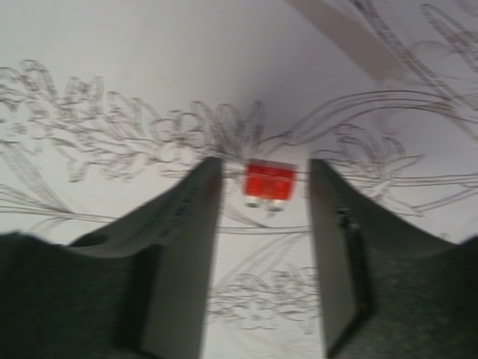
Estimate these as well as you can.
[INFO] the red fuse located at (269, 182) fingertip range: 1 cm
